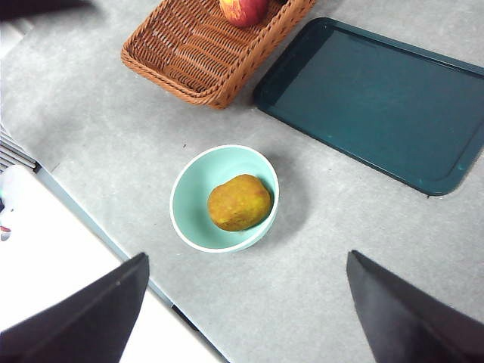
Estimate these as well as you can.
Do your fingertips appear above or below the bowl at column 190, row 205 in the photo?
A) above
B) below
B) below
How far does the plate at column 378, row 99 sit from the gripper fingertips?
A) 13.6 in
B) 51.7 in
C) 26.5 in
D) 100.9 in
A) 13.6 in
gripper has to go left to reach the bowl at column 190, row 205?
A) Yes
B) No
A) Yes
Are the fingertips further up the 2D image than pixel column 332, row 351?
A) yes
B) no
A) yes
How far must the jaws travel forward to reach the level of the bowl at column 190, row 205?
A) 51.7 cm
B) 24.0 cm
B) 24.0 cm
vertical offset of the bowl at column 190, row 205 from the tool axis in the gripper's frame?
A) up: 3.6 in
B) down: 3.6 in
B) down: 3.6 in
